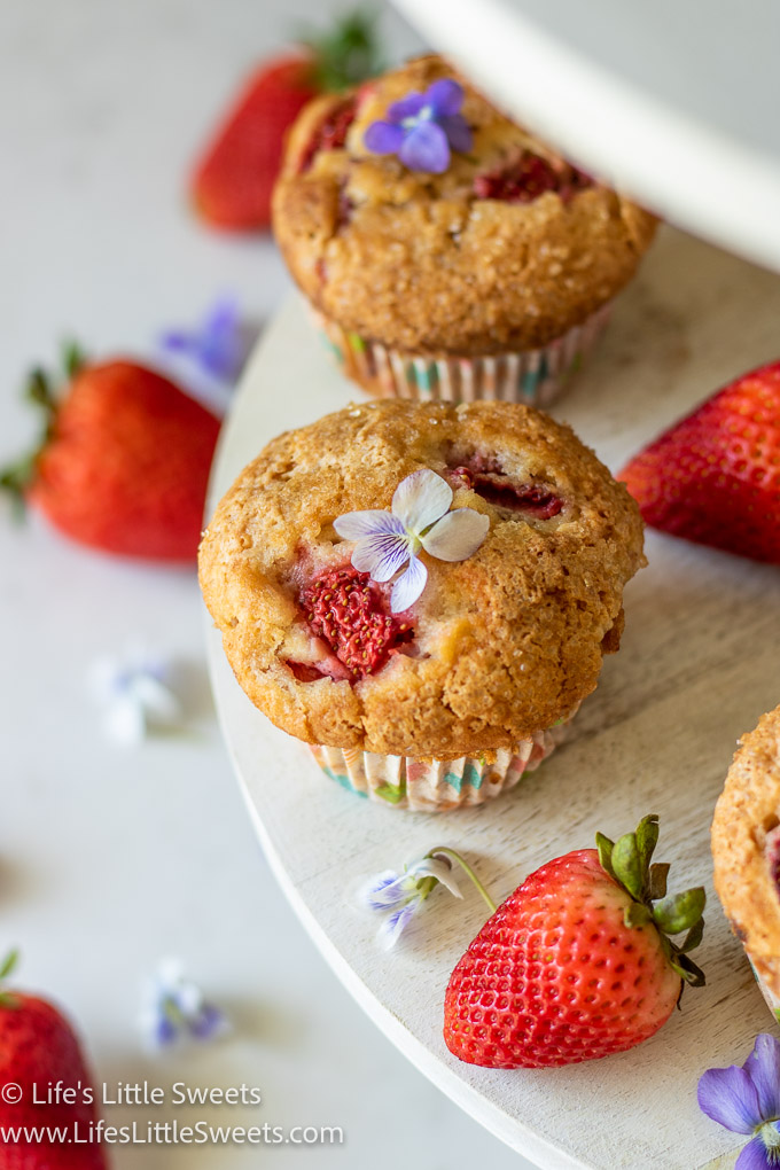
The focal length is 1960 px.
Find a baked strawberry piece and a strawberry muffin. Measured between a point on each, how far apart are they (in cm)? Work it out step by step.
Baked strawberry piece: pixel (355, 619), depth ~ 33.1 cm
Strawberry muffin: pixel (421, 590), depth ~ 32.6 cm
Gap across the image ~ 1.2 cm
Depth gap = 33.1 - 32.6 = 0.5 cm
Straight-line distance = sqrt(gap across the image**2 + depth gap**2) = sqrt(1.2**2 + 0.5**2) = 1.3 cm
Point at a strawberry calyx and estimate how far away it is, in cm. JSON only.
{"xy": [655, 896], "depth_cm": 31.7}
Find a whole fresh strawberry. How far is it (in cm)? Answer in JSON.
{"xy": [576, 959], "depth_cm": 31.0}
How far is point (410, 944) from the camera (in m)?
0.34
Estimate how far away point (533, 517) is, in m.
0.34
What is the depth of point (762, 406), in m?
0.37
